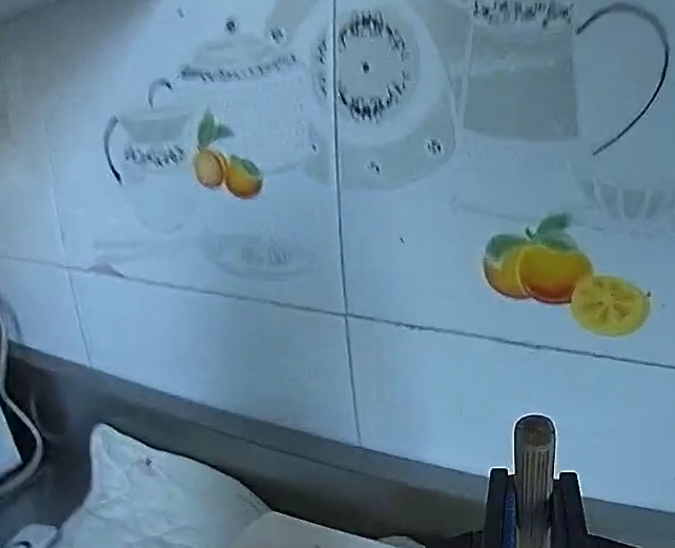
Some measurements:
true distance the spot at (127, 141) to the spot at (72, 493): 38.3 centimetres
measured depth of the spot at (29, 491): 65.5 centimetres
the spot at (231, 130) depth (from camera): 44.7 centimetres
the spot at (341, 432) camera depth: 49.0 centimetres
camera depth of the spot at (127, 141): 50.9 centimetres
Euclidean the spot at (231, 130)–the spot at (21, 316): 42.6 centimetres
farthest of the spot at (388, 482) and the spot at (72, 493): the spot at (72, 493)
